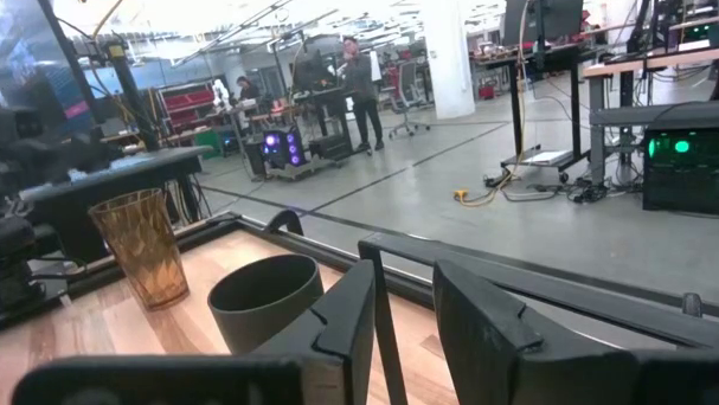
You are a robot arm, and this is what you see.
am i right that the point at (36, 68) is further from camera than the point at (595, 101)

No

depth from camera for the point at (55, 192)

Its depth is about 3.0ft.

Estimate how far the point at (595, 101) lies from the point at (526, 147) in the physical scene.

Approximately 3.8ft.

